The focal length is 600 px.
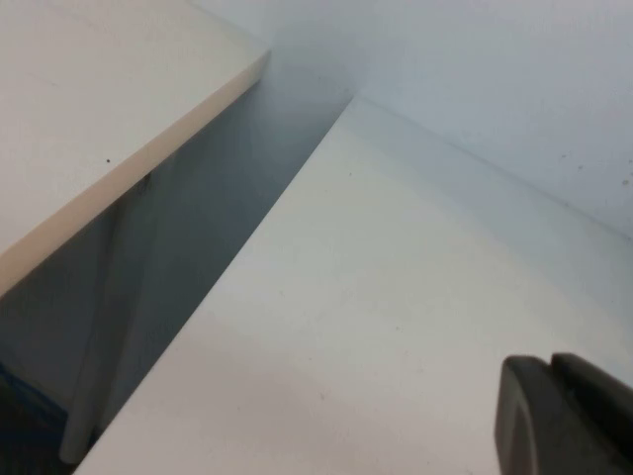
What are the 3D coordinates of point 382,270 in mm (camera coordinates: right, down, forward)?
(46, 17, 398)

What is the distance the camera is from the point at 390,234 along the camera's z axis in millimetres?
436

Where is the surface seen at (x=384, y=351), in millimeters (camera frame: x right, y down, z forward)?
(41, 60, 340)

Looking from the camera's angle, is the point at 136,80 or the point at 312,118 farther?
the point at 312,118

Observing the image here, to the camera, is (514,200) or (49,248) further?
(514,200)

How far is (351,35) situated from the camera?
0.579m

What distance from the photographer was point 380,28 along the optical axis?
0.568 m

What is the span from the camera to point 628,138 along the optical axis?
55.5cm

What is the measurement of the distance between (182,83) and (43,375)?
0.786m

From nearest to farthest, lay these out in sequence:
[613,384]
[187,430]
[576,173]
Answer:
[613,384]
[187,430]
[576,173]

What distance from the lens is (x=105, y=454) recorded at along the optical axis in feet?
0.770

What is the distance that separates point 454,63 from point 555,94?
0.096 meters

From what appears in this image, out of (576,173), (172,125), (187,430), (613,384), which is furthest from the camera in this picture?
(576,173)

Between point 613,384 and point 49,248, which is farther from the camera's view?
point 49,248

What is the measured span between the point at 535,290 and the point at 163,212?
19.09 inches

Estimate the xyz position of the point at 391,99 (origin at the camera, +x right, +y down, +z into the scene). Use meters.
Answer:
(0.079, -0.148, 0.603)

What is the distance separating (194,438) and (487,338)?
21.0 centimetres

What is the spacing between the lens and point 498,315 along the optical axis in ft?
1.346

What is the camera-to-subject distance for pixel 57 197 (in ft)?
1.070

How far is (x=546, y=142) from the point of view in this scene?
1.906 ft

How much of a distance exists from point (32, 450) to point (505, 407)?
3.810 feet

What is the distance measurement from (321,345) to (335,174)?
0.186 meters

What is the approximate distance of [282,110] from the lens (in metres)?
0.643
